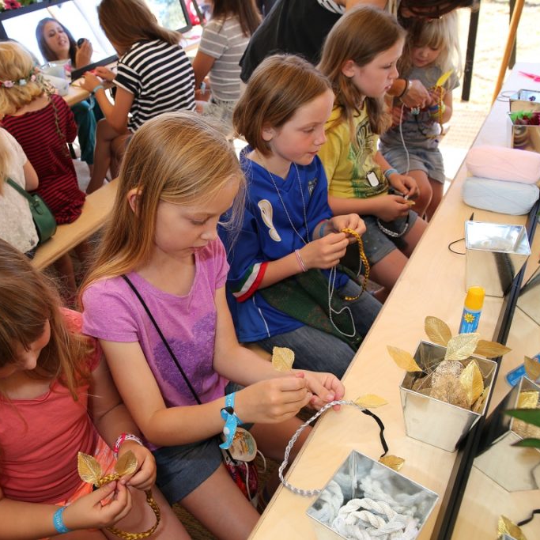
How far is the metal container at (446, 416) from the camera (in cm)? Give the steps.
Edges: (475, 357), (443, 450)
Real size ≈ 18.7 cm
Apparent size = √((475 - 443)² + (450 - 357)²) = 98 px
Focal length ≈ 530 px
Distance from the camera = focal length · real size / apparent size = 530 · 18.7 / 98 = 101.1 cm
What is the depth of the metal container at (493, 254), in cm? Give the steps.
Edges: (497, 223), (497, 297)
Real size ≈ 19.3 cm
Apparent size = 297 - 223 = 74 px
Distance from the camera = focal length · real size / apparent size = 530 · 19.3 / 74 = 138.2 cm
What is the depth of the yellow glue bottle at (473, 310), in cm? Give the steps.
Edges: (477, 286), (467, 334)
Real size ≈ 11.0 cm
Apparent size = √((477 - 467)² + (334 - 286)²) = 49 px
Distance from the camera = focal length · real size / apparent size = 530 · 11.0 / 49 = 119.0 cm
